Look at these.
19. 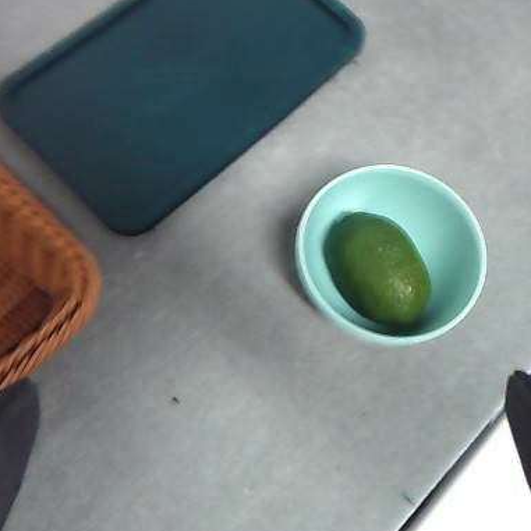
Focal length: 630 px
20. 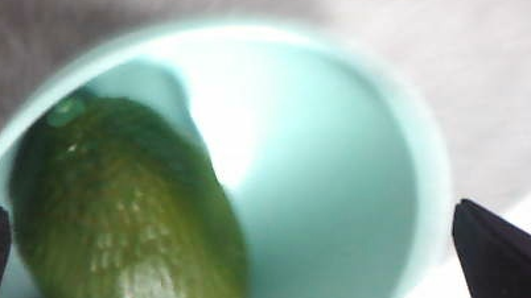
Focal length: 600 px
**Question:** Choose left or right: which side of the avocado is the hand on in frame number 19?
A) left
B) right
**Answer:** A

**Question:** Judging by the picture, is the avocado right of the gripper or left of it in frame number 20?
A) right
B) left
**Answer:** B

